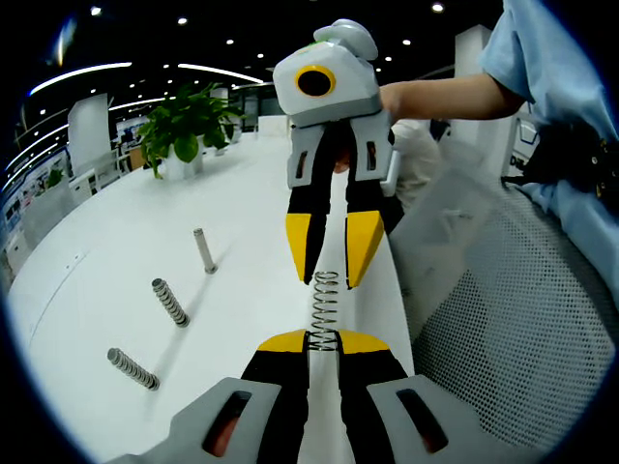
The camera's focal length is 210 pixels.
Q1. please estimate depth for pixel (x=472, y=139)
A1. 150.1 cm

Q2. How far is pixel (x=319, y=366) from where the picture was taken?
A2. 14.7 cm

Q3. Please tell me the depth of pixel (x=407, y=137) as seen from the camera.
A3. 67.6 cm

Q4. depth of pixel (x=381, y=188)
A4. 13.0 cm

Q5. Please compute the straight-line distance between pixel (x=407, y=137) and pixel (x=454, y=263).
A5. 65.8 cm

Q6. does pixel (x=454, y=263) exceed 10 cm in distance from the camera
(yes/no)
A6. yes

